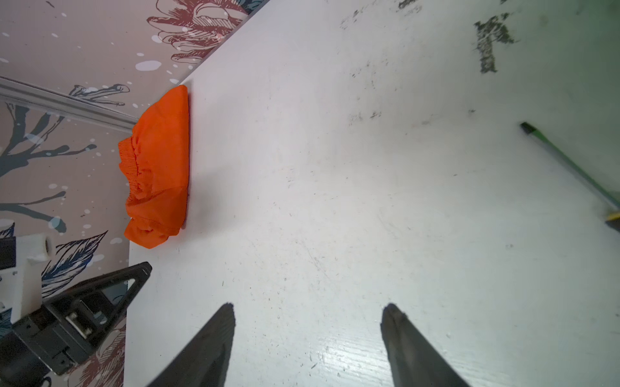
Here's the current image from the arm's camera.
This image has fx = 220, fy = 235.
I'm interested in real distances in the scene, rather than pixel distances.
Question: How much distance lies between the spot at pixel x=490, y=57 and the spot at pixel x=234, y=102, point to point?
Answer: 13.9 inches

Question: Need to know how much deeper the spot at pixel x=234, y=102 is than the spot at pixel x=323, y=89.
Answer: 4.2 inches

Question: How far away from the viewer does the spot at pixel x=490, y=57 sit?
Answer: 7.2 inches

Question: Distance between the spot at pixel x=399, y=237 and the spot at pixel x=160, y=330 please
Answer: 21.1 inches

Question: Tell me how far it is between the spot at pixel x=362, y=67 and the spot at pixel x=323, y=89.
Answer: 2.1 inches

